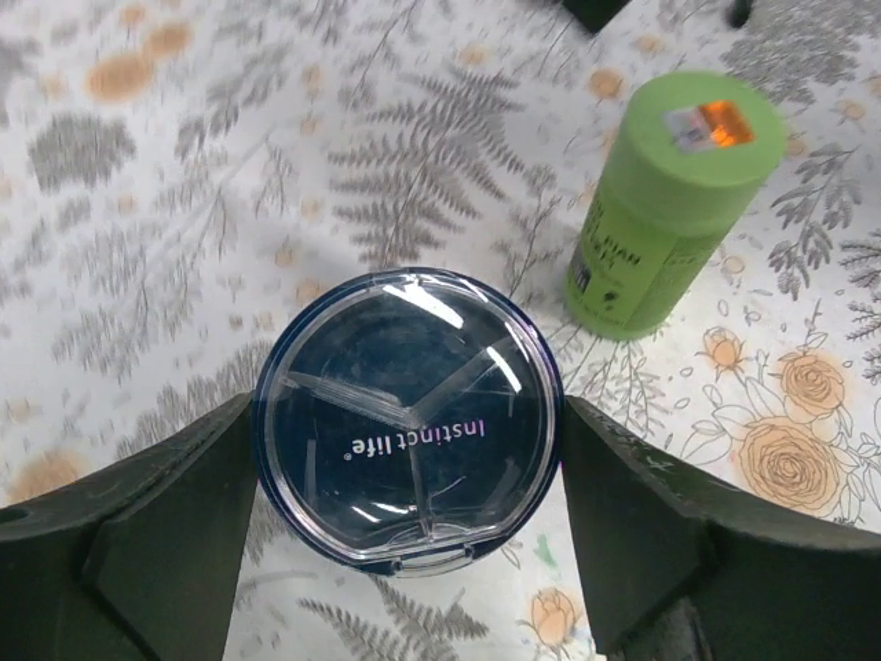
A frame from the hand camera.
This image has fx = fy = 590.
### Planning a pinch grasp on the green bottle @ (x=697, y=152): how wide is it?
(A) 6.9cm (B) 4.7cm
B

### Looking at this picture, how long is the green bottle @ (x=697, y=152)?
(A) 18.5cm (B) 6.5cm (C) 11.0cm (D) 31.3cm
C

### What's the depth of the green bottle @ (x=697, y=152) in this frame?
(A) 26.2cm (B) 18.0cm (C) 38.0cm (D) 55.3cm
B

